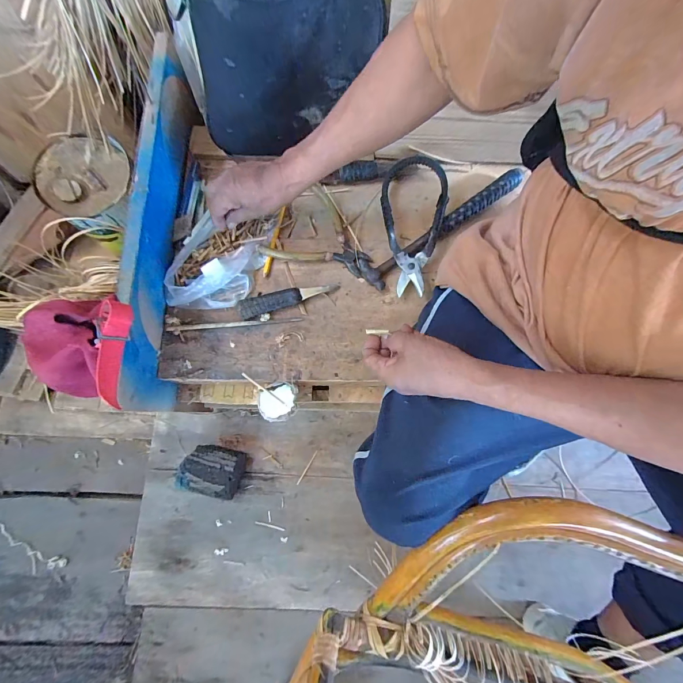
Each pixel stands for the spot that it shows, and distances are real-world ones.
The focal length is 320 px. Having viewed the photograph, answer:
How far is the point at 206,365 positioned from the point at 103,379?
0.125 meters

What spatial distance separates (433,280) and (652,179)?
0.306m

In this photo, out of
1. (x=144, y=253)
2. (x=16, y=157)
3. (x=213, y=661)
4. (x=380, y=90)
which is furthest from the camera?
(x=16, y=157)

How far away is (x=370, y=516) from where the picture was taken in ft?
1.204

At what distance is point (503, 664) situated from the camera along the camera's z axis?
1.362 feet

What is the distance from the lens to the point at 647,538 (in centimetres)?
33.7

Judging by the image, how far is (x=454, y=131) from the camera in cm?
50.5

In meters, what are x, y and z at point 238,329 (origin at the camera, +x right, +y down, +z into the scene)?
(-0.144, -0.017, 0.456)

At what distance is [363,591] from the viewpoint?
0.645 meters

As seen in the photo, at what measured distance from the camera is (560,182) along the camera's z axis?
28.9 centimetres

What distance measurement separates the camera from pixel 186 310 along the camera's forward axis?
0.457m

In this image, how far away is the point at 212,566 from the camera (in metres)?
0.653

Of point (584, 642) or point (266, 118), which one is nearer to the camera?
point (266, 118)

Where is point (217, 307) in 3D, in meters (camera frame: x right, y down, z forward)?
(-0.173, -0.048, 0.455)

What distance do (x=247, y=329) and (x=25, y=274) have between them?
64.3 centimetres

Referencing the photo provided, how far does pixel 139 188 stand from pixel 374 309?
13.36 inches

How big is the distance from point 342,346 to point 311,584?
51.3cm

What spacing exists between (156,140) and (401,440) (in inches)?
19.64

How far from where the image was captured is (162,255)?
0.441 meters

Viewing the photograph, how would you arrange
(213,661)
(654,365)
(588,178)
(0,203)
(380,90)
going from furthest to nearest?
(0,203), (213,661), (380,90), (654,365), (588,178)

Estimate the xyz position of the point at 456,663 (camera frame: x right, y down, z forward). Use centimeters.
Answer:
(14.3, 39.8, 40.1)

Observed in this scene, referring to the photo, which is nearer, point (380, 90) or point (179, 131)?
point (380, 90)

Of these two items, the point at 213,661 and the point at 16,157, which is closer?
the point at 213,661
